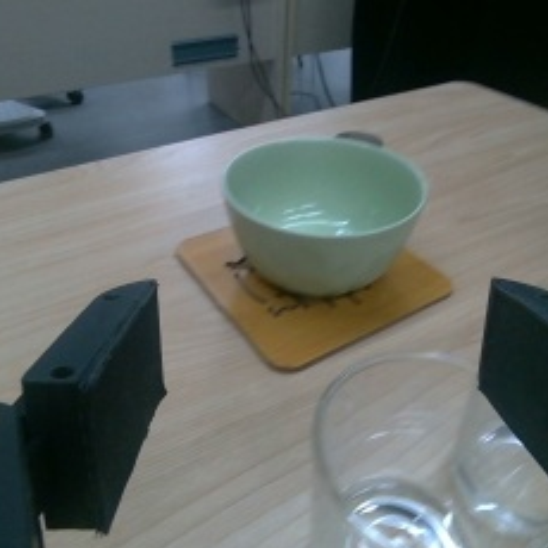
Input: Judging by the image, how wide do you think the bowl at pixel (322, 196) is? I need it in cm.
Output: 10.2 cm
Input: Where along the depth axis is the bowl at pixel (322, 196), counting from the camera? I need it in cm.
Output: 36.3 cm
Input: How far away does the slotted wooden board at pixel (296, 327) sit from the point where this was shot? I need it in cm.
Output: 30.0 cm
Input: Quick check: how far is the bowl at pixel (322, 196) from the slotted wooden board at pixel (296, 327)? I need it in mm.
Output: 109 mm
